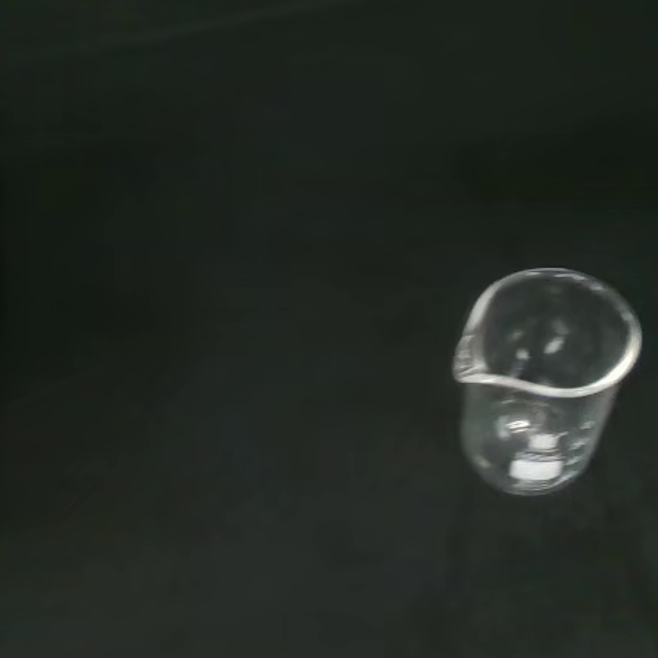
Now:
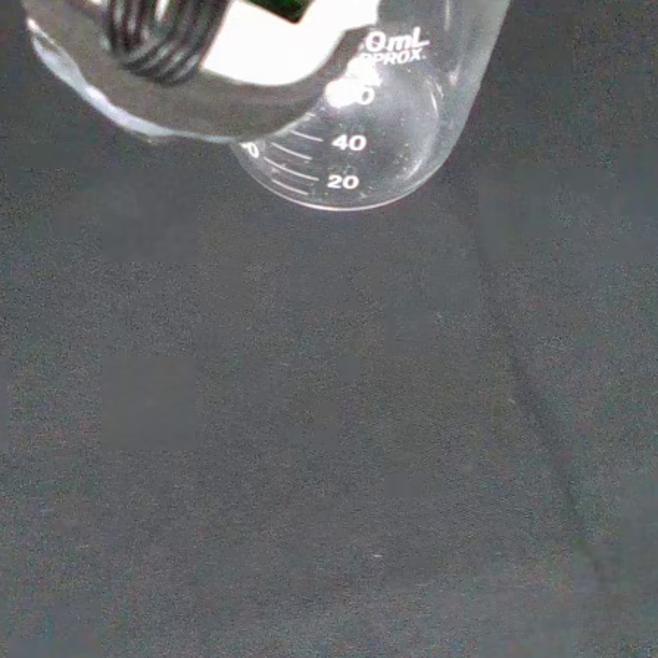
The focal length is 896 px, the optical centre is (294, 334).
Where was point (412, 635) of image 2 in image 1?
out of view
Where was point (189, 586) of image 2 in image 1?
out of view
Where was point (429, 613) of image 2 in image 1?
out of view
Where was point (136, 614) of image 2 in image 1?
out of view
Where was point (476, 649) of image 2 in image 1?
out of view
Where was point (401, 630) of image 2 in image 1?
out of view
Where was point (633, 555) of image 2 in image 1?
out of view
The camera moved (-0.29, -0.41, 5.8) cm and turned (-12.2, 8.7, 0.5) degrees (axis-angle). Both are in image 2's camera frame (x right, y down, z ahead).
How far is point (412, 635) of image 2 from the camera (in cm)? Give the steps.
Match in image 1: out of view, so can't triangulate
Depth by eye ≈ 26.4 cm
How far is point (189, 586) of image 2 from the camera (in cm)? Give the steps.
Match in image 1: out of view, so can't triangulate
Depth by eye ≈ 26.6 cm
